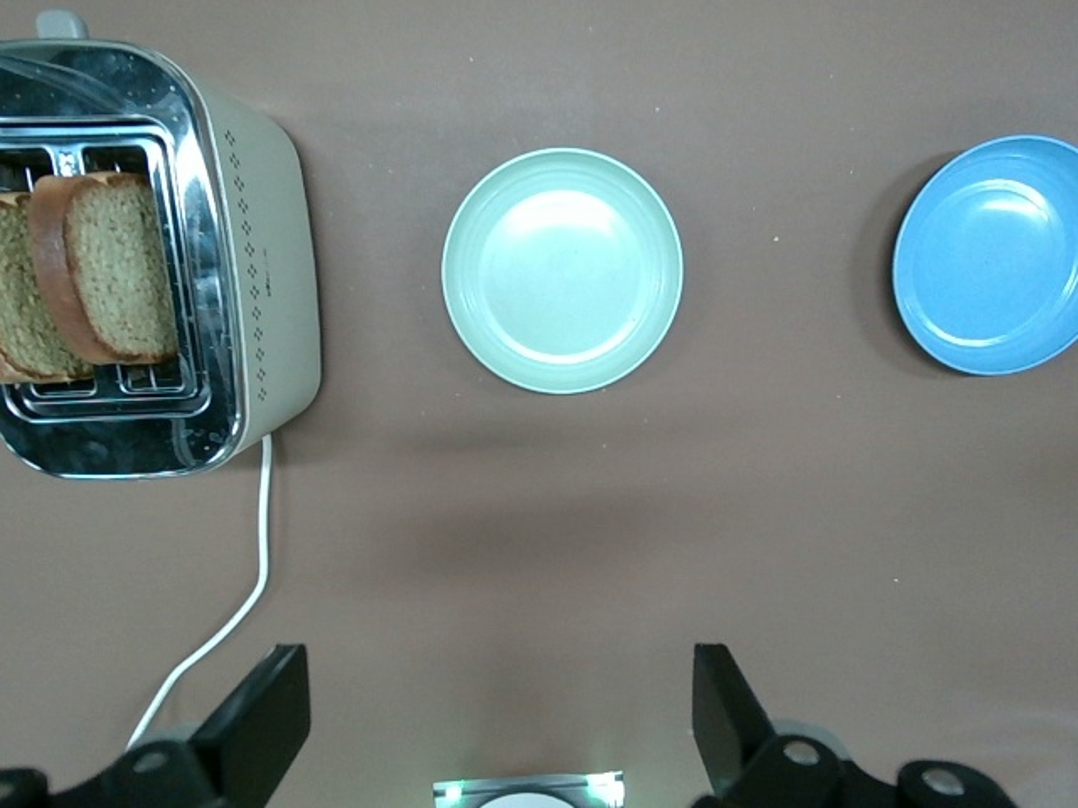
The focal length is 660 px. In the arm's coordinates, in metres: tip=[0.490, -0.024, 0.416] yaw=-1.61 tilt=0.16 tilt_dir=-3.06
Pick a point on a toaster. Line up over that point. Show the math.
Toaster: at (88, 105)
Where the gripper would land: (522, 369)
Error right in the image ≈ -0.229 m
Error up in the image ≈ 0.183 m
Image right, in the arm's axes = (cos(yaw), sin(yaw)) = (cos(-1.61), sin(-1.61)) = (-0.039, -0.999)
Image up, in the arm's axes = (-sin(yaw), cos(yaw)) = (0.999, -0.039)
Move = error right * image right + error up * image up = -0.229 * (-0.039, -0.999) + 0.183 * (0.999, -0.039) = (0.192, 0.222) m
Target = tip + move = (0.490, -0.024) + (0.192, 0.222) = (0.682, 0.198) m
Distance to move = sqrt(0.192^2 + 0.222^2) = 0.294 m
Lined up already (within 0.02 m)? 0.294 >= 0.02, so no
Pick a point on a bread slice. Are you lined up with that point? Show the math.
Bread slice: at (95, 231)
Where the gripper would land: (522, 369)
Error right in the image ≈ -0.224 m
Error up in the image ≈ 0.116 m
Image right, in the arm's axes = (cos(yaw), sin(yaw)) = (cos(-1.61), sin(-1.61)) = (-0.039, -0.999)
Image up, in the arm's axes = (-sin(yaw), cos(yaw)) = (0.999, -0.039)
Move = error right * image right + error up * image up = -0.224 * (-0.039, -0.999) + 0.116 * (0.999, -0.039) = (0.125, 0.219) m
Target = tip + move = (0.490, -0.024) + (0.125, 0.219) = (0.615, 0.195) m
Distance to move = sqrt(0.125^2 + 0.219^2) = 0.252 m
Lined up (within 0.02 m)? 0.252 >= 0.02, so no
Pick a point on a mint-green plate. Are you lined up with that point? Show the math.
Mint-green plate: at (563, 248)
Where the gripper would land: (522, 369)
Error right in the image ≈ 0.038 m
Error up in the image ≈ 0.102 m
Image right, in the arm's axes = (cos(yaw), sin(yaw)) = (cos(-1.61), sin(-1.61)) = (-0.039, -0.999)
Image up, in the arm's axes = (-sin(yaw), cos(yaw)) = (0.999, -0.039)
Move = error right * image right + error up * image up = 0.038 * (-0.039, -0.999) + 0.102 * (0.999, -0.039) = (0.100, -0.042) m
Target = tip + move = (0.490, -0.024) + (0.100, -0.042) = (0.590, -0.066) m
Distance to move = sqrt(0.100^2 + (-0.042)^2) = 0.108 m
Lined up (within 0.02 m)? 0.108 >= 0.02, so no
